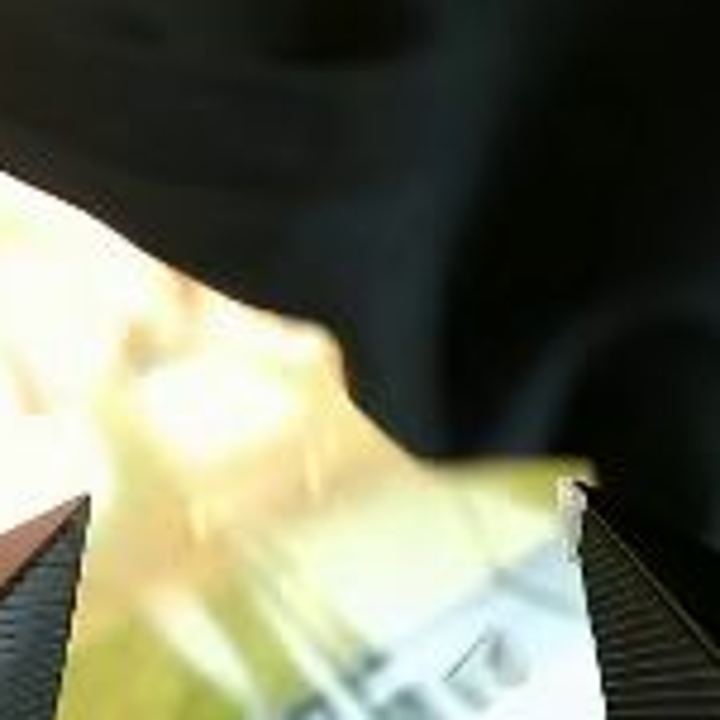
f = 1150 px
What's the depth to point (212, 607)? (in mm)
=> 300 millimeters
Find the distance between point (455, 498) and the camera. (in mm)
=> 344 millimeters
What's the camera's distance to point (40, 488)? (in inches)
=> 10 inches
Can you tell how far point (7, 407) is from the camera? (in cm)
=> 23 centimeters
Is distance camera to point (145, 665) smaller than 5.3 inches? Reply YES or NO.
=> NO
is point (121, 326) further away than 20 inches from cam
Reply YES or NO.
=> NO
